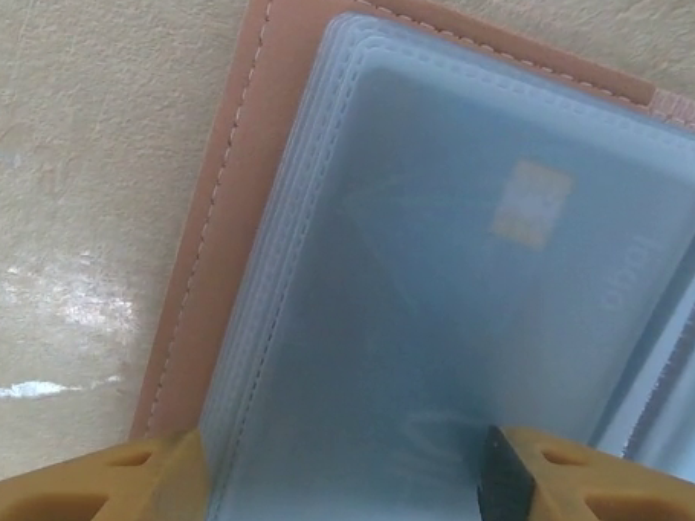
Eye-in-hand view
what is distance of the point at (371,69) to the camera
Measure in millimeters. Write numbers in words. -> Eighty-two millimetres
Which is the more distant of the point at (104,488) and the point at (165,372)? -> The point at (165,372)
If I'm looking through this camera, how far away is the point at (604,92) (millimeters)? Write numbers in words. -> Ninety millimetres
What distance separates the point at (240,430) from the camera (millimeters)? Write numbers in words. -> Ninety-six millimetres
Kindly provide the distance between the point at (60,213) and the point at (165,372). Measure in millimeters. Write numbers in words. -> Thirty-one millimetres
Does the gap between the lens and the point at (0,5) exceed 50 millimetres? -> Yes
